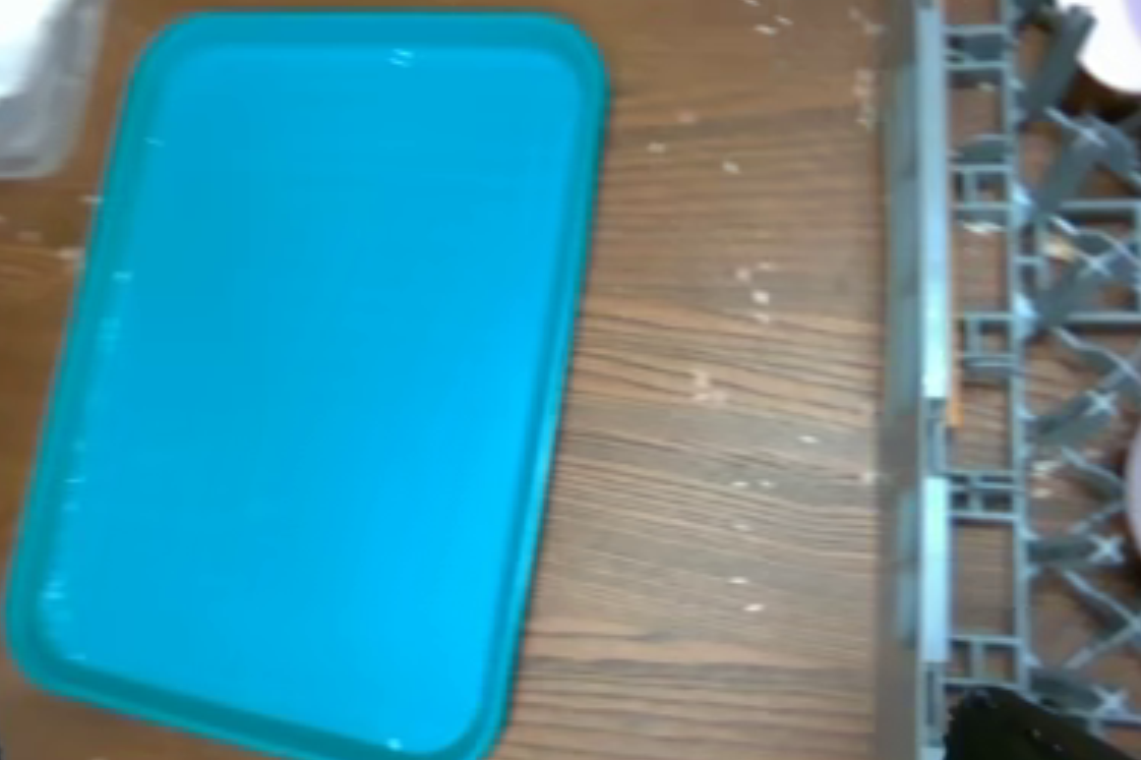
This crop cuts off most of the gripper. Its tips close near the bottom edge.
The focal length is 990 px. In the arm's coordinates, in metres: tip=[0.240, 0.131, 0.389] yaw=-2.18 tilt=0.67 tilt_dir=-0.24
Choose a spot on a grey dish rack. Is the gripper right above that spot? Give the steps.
Grey dish rack: pixel (1108, 251)
Going straight down, the gripper lands at: (701, 604)
Error right in the image ≈ 0.179 m
Error up in the image ≈ 0.152 m
Image right, in the arm's axes = (cos(yaw), sin(yaw)) = (cos(-2.18), sin(-2.18)) = (-0.572, -0.820)
Image up, in the arm's axes = (-sin(yaw), cos(yaw)) = (0.820, -0.572)
Move = error right × image right + error up × image up = 0.179 × (-0.572, -0.820) + 0.152 × (0.820, -0.572) = (0.022, -0.234) m
New position = tip + move = (0.240, 0.131) + (0.022, -0.234) = (0.262, -0.103) m
Length of the move = √(0.022² + (-0.234)²) = 0.235 m
Lined up (within 0.02 m)? 0.235 ≥ 0.02, so no
